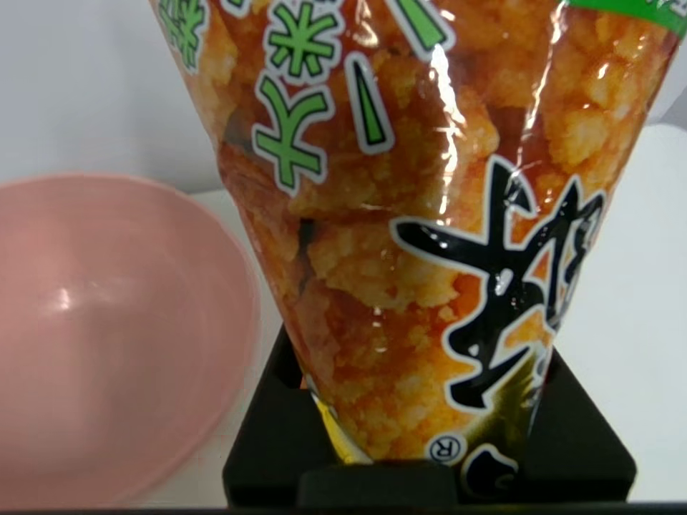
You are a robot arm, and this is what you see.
Query: What's the z-distance of point (649, 447) from the camera? (in millimetres) A rough figure will do.
Result: 248 mm.
Query: Estimate the depth separation of point (112, 264) relative to point (2, 475). (in millimetres) A rough figure will do.
Result: 69 mm.
Query: How distant is the bowl at (44, 322) from point (17, 234)? (in millimetres) A rough figure will do.
Result: 47 mm.
Query: What's the distance between point (184, 274) and point (112, 264)? (in millimetres) A rough figure will do.
Result: 46 mm.
Query: Camera distance of point (57, 277)? (in millimetres) A rough figure will do.
Result: 250 mm.
Query: So is the bowl at (44, 322) further from the camera than 480 mm, would you say? (Y/N)
Result: N.
